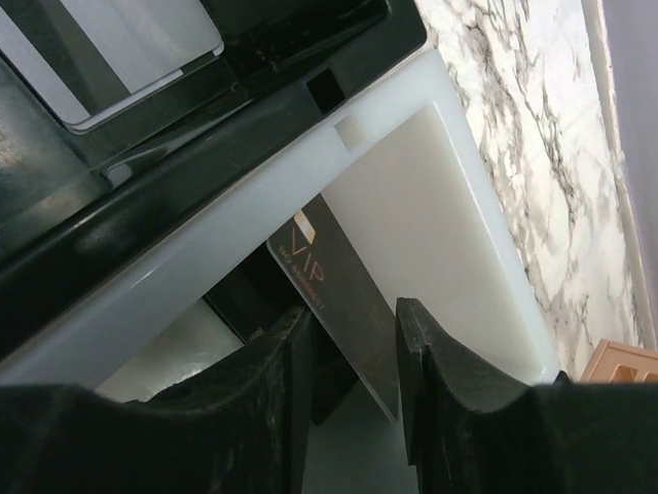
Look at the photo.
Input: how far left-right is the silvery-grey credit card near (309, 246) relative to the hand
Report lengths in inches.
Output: Best guess: 0.7 inches to the left.
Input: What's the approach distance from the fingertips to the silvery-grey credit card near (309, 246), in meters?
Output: The silvery-grey credit card near (309, 246): 0.025 meters.
